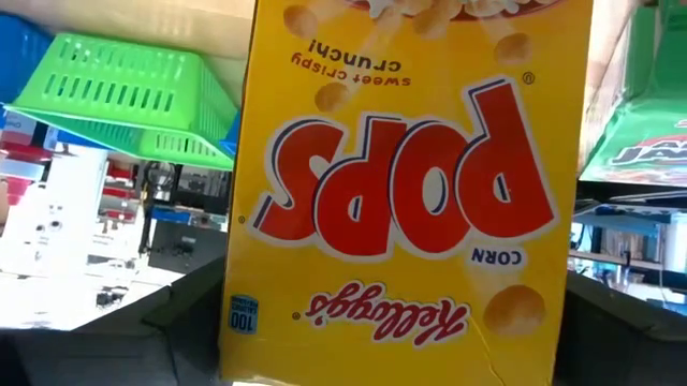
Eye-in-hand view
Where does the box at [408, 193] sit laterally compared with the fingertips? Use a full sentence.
The left/right displacement of the box at [408, 193] relative to the tool tip is 0.2cm right.
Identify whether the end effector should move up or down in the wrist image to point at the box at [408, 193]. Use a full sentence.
From the wrist cam's viewpoint, getting the tool on the box at [408, 193] means going up.
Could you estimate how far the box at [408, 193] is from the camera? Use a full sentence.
Looking through the camera, the box at [408, 193] is about 6.8cm away.
